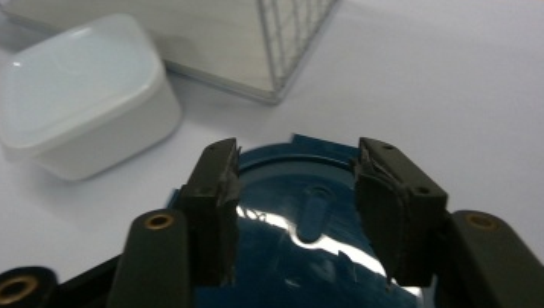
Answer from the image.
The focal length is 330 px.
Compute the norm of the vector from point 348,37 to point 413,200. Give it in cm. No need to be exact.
28 cm
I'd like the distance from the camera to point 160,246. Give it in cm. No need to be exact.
6 cm
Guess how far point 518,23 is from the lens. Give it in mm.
301 mm
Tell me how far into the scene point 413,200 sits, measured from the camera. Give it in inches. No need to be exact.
3 in
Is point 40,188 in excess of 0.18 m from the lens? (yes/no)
Yes
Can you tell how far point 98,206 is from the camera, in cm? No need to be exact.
26 cm
